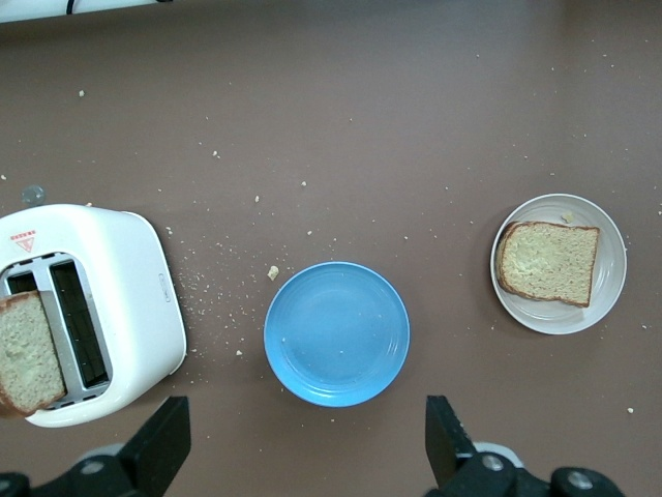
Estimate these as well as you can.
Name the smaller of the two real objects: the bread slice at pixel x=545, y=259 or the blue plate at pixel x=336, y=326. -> the bread slice
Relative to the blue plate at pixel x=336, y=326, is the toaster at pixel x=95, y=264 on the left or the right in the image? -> left
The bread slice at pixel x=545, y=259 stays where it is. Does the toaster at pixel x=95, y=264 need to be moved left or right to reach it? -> right
